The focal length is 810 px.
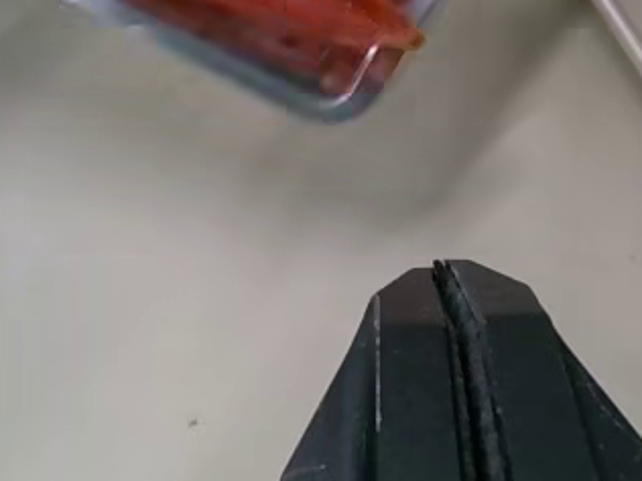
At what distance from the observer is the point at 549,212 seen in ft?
0.760

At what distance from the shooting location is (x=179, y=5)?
222mm

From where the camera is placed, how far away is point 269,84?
0.716ft

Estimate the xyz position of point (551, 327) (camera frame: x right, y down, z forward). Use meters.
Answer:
(0.022, 0.008, 0.075)

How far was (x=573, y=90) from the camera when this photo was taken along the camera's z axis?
10.03 inches

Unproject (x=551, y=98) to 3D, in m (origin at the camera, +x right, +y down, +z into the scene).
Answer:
(0.075, -0.046, 0.254)

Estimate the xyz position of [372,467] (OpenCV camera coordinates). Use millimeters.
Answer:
(4, 18, 64)

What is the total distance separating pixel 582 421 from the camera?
0.215 feet

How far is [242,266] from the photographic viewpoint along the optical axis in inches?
8.31

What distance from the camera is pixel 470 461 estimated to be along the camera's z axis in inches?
2.53

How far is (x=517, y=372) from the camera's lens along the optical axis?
69 mm

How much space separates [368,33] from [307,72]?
0.020m

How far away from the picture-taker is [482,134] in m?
0.246
